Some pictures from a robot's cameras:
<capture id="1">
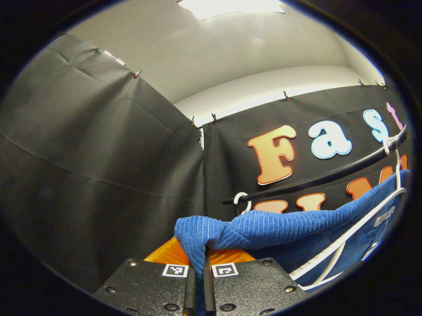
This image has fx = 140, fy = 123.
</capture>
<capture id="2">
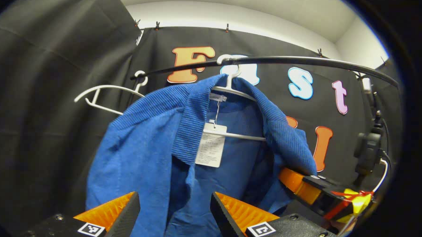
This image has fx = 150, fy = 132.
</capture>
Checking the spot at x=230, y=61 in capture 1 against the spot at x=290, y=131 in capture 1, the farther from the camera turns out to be the spot at x=230, y=61 in capture 1.
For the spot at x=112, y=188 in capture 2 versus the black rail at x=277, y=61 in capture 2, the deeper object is the black rail at x=277, y=61 in capture 2.
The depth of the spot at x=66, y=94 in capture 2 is 40.3 cm.
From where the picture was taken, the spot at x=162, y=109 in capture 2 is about 25.2 cm away.
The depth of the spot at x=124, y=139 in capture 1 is 44.0 cm.
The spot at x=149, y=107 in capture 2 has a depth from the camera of 24.4 cm.
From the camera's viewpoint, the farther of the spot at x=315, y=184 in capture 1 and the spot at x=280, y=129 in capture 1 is the spot at x=280, y=129 in capture 1.
